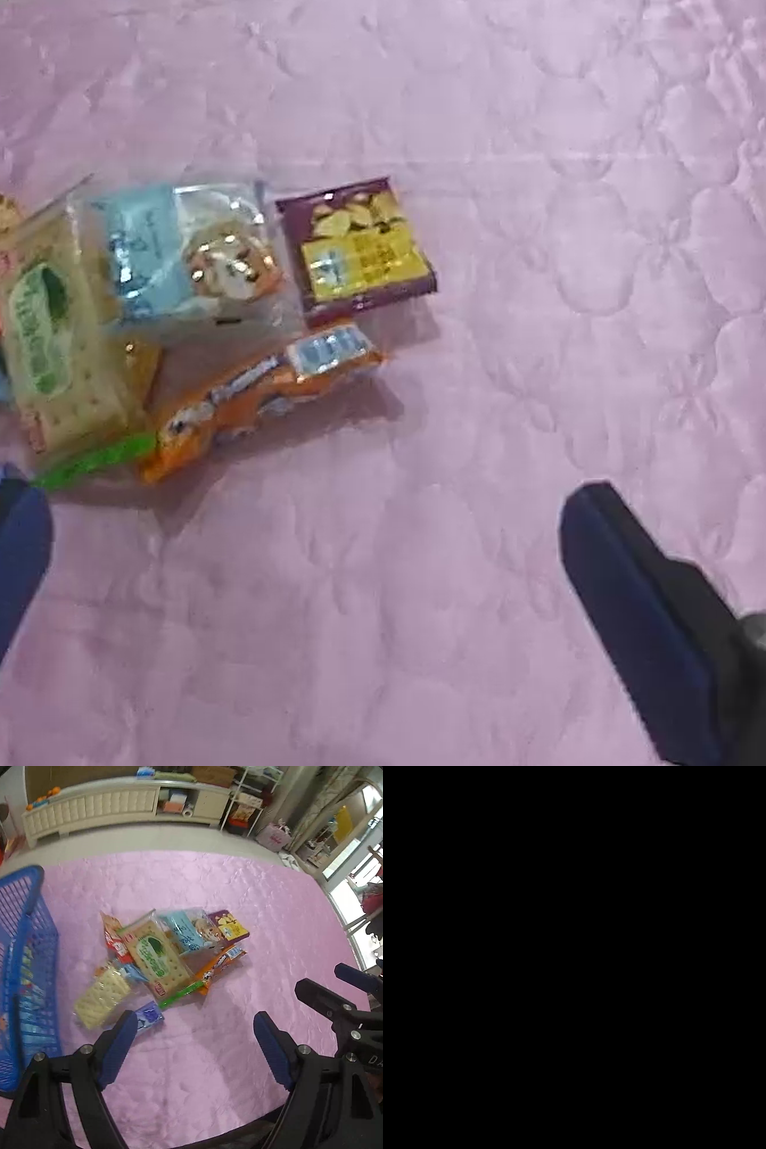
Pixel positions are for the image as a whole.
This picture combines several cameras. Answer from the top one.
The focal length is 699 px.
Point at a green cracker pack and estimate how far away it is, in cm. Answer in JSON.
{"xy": [57, 337], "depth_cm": 28.0}
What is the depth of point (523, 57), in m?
0.355
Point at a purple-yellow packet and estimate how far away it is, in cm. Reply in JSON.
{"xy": [360, 251], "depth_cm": 28.8}
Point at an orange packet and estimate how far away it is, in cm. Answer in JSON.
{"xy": [258, 400], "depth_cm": 26.1}
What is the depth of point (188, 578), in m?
0.248
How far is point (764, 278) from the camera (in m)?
0.275
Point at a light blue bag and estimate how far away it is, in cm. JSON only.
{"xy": [176, 251], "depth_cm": 27.8}
